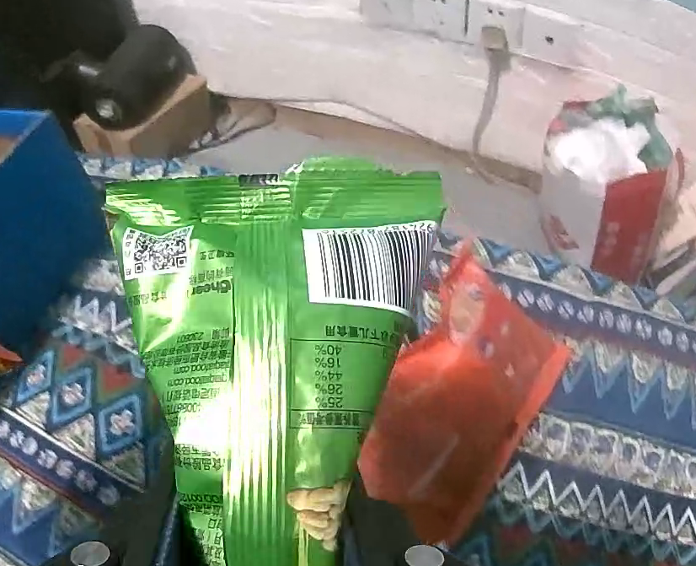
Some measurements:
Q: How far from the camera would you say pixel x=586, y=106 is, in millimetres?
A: Close to 640 mm.
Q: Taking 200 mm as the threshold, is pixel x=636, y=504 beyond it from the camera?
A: yes
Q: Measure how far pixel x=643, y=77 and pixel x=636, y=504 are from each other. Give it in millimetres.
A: That's roughly 641 mm.
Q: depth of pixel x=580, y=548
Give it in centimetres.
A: The depth is 24.4 cm.
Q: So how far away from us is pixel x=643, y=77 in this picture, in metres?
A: I'd say 0.641 m.
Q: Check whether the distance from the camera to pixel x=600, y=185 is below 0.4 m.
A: no
